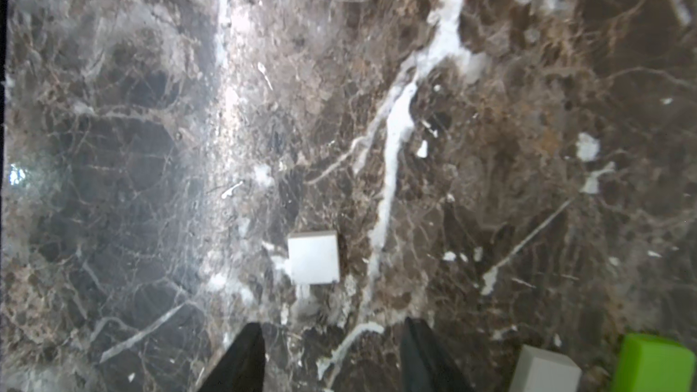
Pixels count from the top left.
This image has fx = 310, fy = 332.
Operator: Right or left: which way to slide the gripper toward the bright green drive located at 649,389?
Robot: Right for the bright green drive located at 649,389.
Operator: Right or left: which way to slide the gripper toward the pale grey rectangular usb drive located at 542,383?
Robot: Right for the pale grey rectangular usb drive located at 542,383.
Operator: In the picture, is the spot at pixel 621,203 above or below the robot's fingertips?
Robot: In the picture, the spot at pixel 621,203 is above the robot's fingertips.
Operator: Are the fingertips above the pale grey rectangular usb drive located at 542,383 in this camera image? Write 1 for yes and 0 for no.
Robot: 1.
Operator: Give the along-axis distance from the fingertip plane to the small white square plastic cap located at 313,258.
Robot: Approximately 22 mm.
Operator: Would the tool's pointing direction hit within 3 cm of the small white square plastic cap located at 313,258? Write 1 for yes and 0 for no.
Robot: 1
